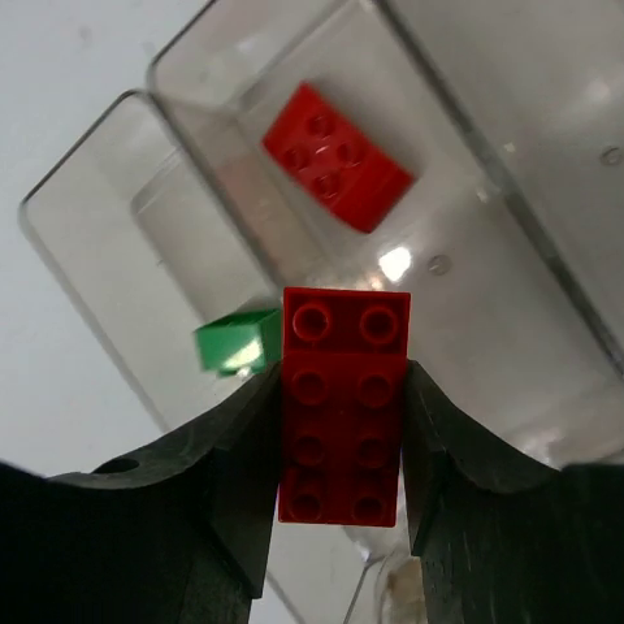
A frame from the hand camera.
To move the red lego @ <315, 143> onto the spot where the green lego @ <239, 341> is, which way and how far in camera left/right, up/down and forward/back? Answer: 3 cm to the left / 8 cm down / 1 cm forward
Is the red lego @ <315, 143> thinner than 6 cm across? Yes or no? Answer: yes
